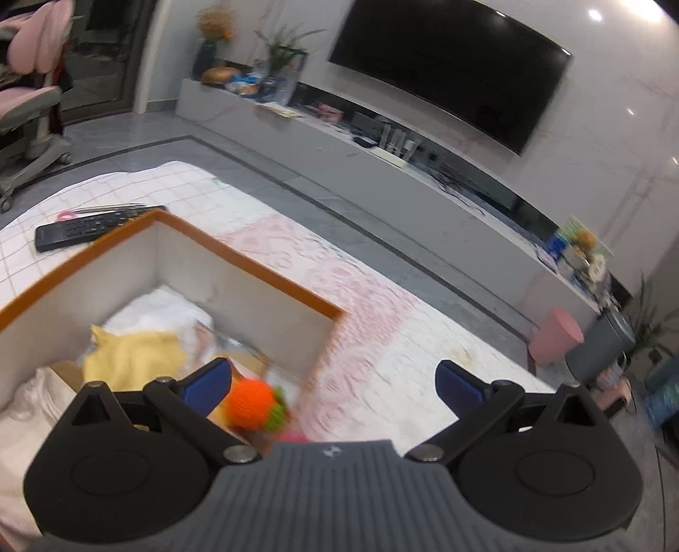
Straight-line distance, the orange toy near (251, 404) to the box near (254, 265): 0.11 m.
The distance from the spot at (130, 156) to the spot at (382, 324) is 1.60 m.
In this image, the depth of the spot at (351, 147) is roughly 1.55 m.
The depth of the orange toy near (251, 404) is 0.22 m.
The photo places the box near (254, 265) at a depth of 0.26 m.
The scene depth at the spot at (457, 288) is 1.46 m.
